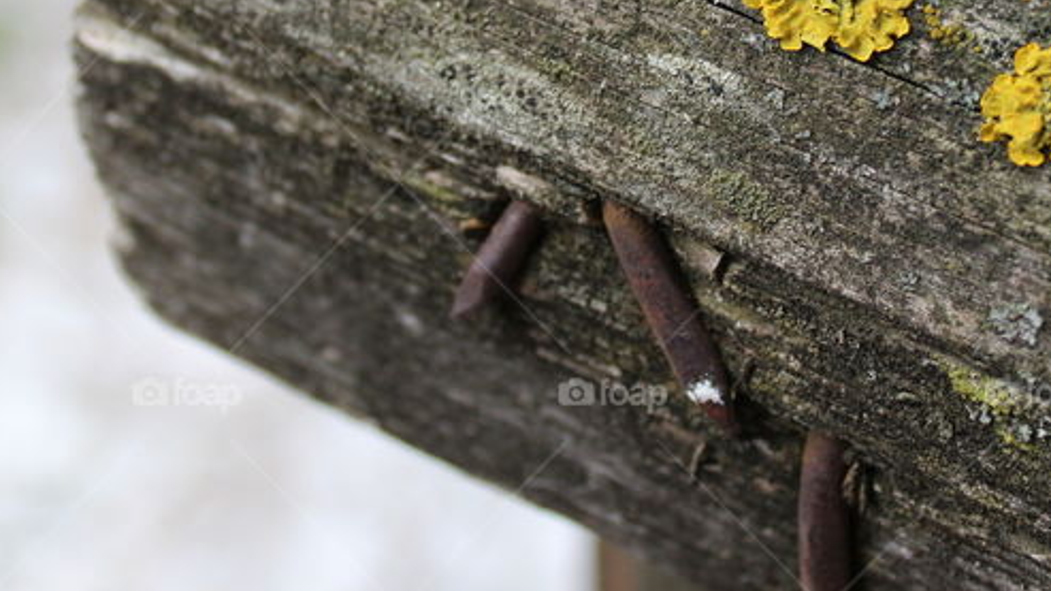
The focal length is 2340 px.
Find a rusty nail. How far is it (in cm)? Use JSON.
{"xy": [670, 312], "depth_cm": 23.0}
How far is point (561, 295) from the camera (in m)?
0.243
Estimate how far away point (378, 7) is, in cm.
24.1
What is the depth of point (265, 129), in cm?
25.4
